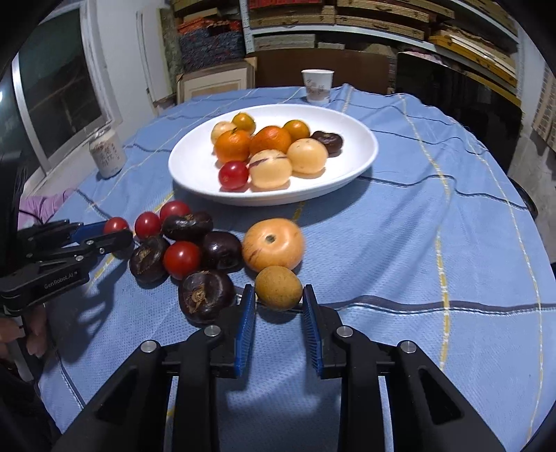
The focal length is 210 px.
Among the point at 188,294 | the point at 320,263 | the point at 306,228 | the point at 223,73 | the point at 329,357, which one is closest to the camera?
the point at 329,357

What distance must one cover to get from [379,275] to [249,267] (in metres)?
0.094

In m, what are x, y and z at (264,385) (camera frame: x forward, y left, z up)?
(0.104, 0.009, -0.087)

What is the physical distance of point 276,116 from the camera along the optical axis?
1.044 ft

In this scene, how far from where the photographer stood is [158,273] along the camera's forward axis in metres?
0.153

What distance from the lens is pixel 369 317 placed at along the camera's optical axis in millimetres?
120

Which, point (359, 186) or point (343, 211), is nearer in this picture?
point (343, 211)

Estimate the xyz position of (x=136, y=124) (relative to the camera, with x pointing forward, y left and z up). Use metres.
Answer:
(1.084, 0.991, 0.781)

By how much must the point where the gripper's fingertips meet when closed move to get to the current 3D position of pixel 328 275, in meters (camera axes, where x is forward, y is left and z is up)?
(0.024, -0.035, 0.009)

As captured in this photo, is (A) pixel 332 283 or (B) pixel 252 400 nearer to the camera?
(B) pixel 252 400

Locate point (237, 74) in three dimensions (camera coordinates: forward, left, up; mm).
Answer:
(1081, 273, 1057)

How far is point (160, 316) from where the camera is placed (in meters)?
0.138

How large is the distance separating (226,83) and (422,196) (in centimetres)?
145.4

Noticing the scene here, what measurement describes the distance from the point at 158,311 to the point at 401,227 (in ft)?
0.709

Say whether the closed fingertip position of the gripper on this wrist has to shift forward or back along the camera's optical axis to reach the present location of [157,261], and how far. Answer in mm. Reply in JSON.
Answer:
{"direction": "forward", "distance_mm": 22}

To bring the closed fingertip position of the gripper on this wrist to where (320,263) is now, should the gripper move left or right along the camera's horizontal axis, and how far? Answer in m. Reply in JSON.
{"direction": "right", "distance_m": 0.030}

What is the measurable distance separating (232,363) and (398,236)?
162mm

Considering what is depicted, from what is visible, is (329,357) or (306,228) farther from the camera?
(306,228)

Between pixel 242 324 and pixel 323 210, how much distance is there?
0.461 ft

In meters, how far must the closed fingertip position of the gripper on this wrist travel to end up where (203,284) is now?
0.051

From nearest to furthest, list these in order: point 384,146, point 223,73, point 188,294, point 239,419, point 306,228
point 239,419 → point 188,294 → point 306,228 → point 384,146 → point 223,73

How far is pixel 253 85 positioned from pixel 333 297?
4.671ft

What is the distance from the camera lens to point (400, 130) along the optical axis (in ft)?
1.056

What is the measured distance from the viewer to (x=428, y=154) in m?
0.261

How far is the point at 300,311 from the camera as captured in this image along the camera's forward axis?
0.136m

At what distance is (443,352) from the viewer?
0.322 ft

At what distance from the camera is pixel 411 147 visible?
27.8cm
